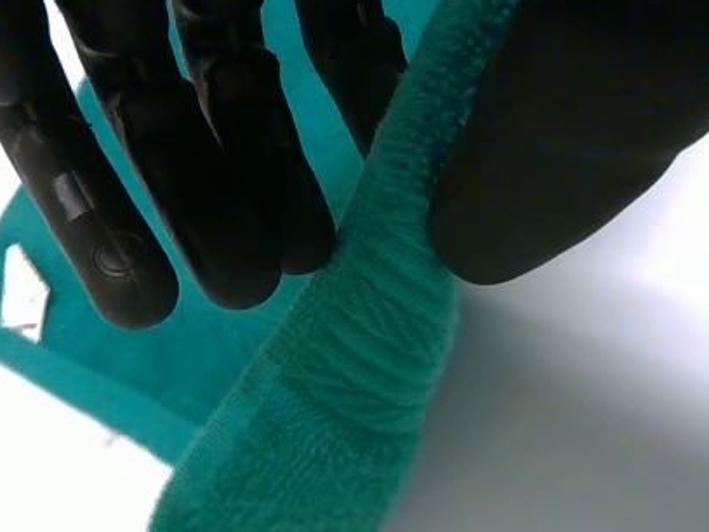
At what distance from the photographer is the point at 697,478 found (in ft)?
0.606

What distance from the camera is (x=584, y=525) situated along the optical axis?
192 mm

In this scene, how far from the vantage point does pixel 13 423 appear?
334mm

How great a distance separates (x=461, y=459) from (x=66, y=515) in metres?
0.189

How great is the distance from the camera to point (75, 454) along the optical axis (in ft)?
1.008

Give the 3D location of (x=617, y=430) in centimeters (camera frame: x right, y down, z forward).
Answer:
(7.6, 4.8, 19.9)

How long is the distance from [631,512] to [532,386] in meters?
0.046

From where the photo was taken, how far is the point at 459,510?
210 mm

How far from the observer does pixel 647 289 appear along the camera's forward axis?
0.210 m

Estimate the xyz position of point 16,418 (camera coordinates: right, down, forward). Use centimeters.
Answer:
(-17.3, 7.8, 33.4)

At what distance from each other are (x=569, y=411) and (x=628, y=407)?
1.7cm

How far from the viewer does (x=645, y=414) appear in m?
0.197

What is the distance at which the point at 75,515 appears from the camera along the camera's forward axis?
0.960 feet

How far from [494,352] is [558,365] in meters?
0.021

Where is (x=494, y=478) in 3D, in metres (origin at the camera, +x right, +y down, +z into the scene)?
(0.043, 0.066, 0.209)

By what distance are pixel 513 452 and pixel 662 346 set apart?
0.054 m

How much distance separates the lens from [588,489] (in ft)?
0.643

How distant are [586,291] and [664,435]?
1.95 inches
